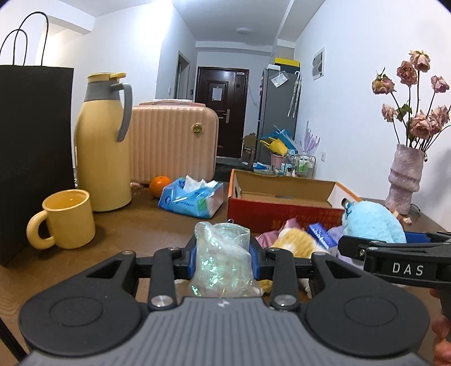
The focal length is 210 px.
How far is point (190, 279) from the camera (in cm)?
9.4
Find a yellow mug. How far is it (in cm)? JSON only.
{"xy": [68, 211], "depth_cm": 26.7}
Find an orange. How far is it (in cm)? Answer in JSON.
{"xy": [154, 188], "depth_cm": 51.7}
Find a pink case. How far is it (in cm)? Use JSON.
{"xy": [172, 139], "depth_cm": 54.7}
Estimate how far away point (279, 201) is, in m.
0.59
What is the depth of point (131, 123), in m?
0.54
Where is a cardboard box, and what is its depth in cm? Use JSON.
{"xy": [262, 202], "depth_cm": 38.8}
